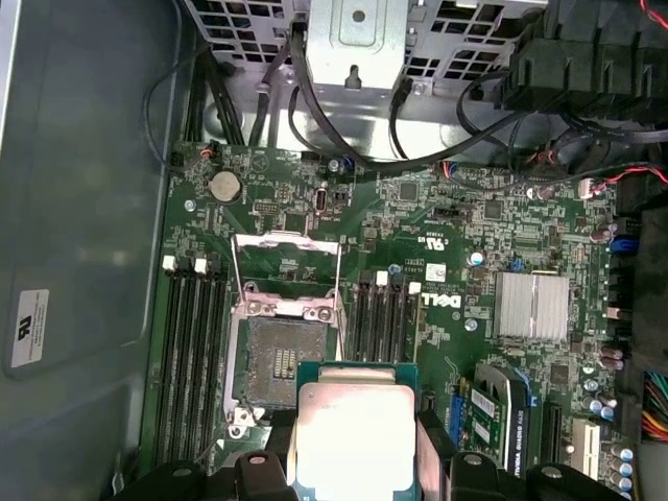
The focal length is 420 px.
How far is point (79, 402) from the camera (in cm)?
20.5
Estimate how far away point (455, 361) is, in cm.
27.3
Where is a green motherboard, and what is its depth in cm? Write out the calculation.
Position in the image: (457, 279)
Endpoints: (155, 306), (604, 341)
Apparent size = √((604 - 155)² + (341 - 306)²) = 450 px
Physical size ≈ 29.9 cm
Depth = focal length · physical size / apparent size = 420 · 29.9 / 450 = 27.9 cm
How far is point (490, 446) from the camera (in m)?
0.213
